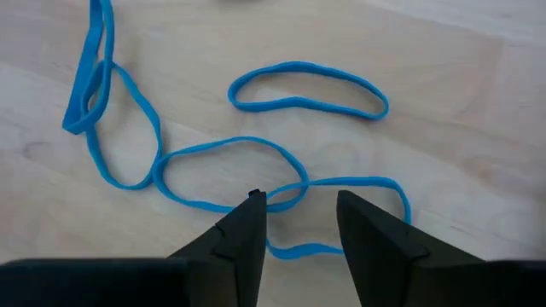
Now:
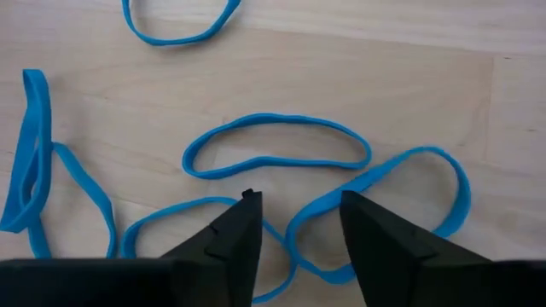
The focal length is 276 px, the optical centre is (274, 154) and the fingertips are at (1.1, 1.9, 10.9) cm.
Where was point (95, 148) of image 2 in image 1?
[150, 74]
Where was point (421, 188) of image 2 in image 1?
[425, 142]
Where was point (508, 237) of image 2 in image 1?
[486, 187]
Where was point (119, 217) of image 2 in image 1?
[165, 136]
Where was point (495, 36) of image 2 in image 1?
[506, 26]
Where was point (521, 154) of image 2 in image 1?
[510, 126]
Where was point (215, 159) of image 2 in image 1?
[256, 95]
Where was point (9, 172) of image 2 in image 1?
[71, 85]
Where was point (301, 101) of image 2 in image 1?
[334, 57]
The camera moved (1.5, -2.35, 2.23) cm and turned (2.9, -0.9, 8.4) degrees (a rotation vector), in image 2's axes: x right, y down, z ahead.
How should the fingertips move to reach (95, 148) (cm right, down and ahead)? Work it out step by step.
In image 1: (150, 74)
Lens distortion: small
With the camera's turn undone = (150, 74) rotated by (-2.9, 0.9, -8.4) degrees = (147, 108)
Disparity in x = 147 - 95 = 52 px
Pixels from centre = 147 - 274 = -127 px
Depth = (focal length * move right - pixels from centre * move ahead) / disparity = (276 * 1.5 - (-127) * 2.23) / 52 = (414 - (-283.21)) / 52 = 697.21 / 52 = 13.4 cm
Right of the camera = (x - centre x) * depth / focal length = (95 - 274) * 13.4 / 276 = -8.7 cm
Down from the camera = (y - centre y) * depth / focal length = (148 - 154) * 13.4 / 276 = -0.3 cm
From the fingertips = (right, down, depth) - fingertips = (-8.7, -0.3, 13.4) - (1.1, 1.9, 10.9) = (-9.8, -2.2, 2.5) cm
Would the fingertips close on that exact spot? no
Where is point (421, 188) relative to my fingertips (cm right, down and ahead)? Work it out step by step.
In image 1: (425, 142)
Lens distortion: small
With the camera's turn undone = (425, 142) rotated by (-2.9, 0.9, -8.4) degrees = (428, 134)
Disparity in y = 134 - 188 = -54 px
Pixels from centre = 134 - 154 = -20 px
Depth = (focal length * move down - pixels from centre * move ahead) / disparity = (276 * (-2.35) - (-20) * 2.23) / (-54) = (-648.6 - (-44.6)) / (-54) = -604 / (-54) = 11.2 cm
Right of the camera = (x - centre x) * depth / focal length = (421 - 274) * 11.2 / 276 = 6.0 cm
Down from the camera = (y - centre y) * depth / focal length = (188 - 154) * 11.2 / 276 = 1.4 cm
From the fingertips = (right, down, depth) - fingertips = (6.0, 1.4, 11.2) - (1.1, 1.9, 10.9) = (4.9, -0.5, 0.3) cm
Would the fingertips close on that exact spot? maybe
